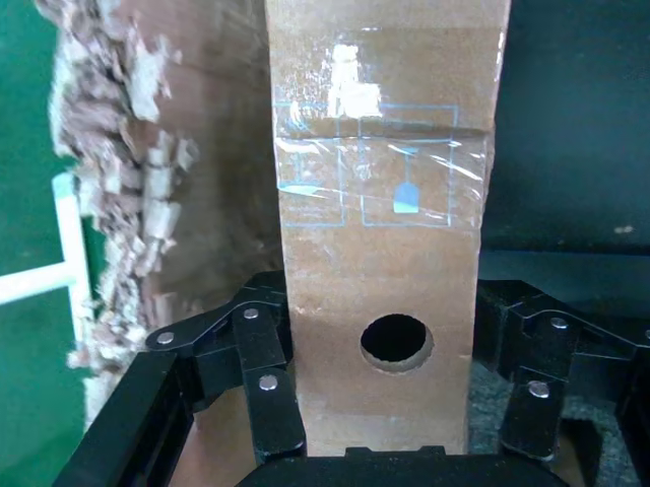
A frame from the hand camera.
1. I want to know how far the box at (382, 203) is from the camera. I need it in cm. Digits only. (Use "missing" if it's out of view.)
11.8
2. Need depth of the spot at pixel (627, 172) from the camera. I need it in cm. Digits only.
29.3
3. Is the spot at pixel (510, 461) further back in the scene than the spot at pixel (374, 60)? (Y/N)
N
